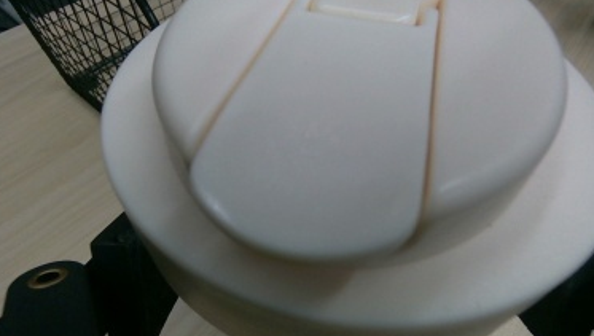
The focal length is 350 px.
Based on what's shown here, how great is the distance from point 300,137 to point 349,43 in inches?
0.82

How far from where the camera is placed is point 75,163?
0.266 meters

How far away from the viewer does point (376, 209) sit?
4.7 centimetres

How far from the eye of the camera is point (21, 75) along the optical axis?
326mm

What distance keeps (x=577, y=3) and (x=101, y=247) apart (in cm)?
54.4

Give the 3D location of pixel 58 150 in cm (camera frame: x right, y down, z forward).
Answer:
(-18.9, -1.4, 27.4)

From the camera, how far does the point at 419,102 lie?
5.4cm

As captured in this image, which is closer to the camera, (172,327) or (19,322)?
(19,322)

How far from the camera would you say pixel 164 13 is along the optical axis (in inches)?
15.33

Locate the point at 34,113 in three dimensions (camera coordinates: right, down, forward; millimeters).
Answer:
(-226, -47, 298)

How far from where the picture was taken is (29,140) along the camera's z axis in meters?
0.280

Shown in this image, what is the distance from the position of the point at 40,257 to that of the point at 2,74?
21.3 cm

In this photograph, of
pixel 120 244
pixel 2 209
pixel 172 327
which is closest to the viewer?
pixel 120 244

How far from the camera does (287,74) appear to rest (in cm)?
5.7

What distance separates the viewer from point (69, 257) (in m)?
0.222

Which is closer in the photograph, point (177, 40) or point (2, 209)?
point (177, 40)

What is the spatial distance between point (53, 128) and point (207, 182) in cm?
30.6

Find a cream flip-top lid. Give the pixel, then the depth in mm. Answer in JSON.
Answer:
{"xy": [362, 129], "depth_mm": 52}
